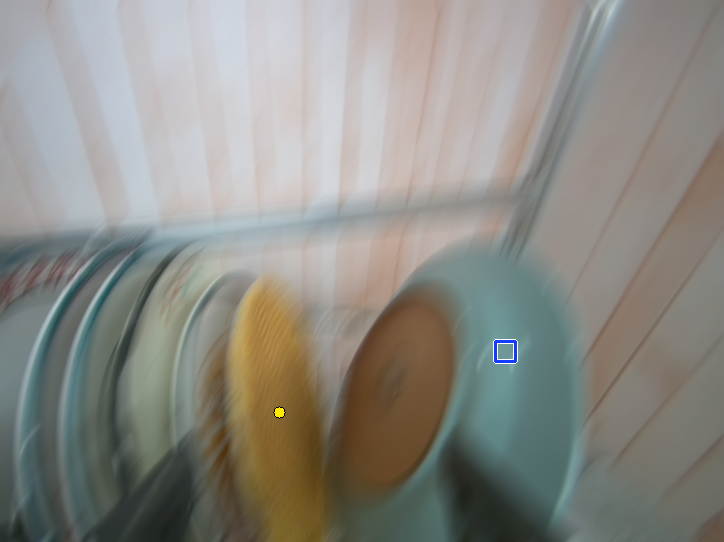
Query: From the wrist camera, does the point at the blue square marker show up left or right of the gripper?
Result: right
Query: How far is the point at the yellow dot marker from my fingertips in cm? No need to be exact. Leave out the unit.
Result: 15
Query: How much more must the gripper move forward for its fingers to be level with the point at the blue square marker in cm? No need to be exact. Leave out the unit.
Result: 6
